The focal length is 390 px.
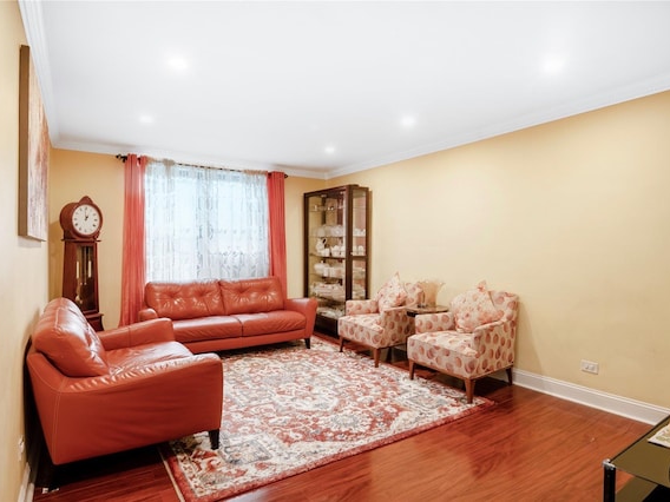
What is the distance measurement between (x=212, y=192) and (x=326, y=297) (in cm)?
233

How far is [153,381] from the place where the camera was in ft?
7.41

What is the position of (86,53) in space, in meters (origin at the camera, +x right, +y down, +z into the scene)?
(-1.62, -1.29, 2.57)

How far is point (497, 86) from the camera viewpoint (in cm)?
301

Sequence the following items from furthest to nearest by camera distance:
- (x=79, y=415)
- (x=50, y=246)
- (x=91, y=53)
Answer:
1. (x=50, y=246)
2. (x=91, y=53)
3. (x=79, y=415)

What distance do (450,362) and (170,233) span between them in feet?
12.8

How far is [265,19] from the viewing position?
85.9 inches

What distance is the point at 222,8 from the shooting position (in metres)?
2.09

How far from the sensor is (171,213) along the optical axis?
527 centimetres

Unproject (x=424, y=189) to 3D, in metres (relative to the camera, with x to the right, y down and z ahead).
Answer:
(1.12, -0.78, 4.85)

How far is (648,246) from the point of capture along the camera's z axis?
2.94 meters

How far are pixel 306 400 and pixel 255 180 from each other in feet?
11.9

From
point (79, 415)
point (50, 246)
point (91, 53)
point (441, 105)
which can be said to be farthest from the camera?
point (50, 246)

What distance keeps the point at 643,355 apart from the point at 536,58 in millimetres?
2391

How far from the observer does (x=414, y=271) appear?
16.3 ft

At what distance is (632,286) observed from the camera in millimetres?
3027

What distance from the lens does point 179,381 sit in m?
2.34

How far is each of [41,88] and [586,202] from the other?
4499mm

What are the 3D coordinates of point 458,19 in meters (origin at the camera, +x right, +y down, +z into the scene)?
(0.69, -1.29, 2.14)

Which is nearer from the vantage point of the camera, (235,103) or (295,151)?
(235,103)

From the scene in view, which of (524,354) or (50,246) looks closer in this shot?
(524,354)

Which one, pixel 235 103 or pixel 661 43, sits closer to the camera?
pixel 661 43

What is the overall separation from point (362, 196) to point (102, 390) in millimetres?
4238
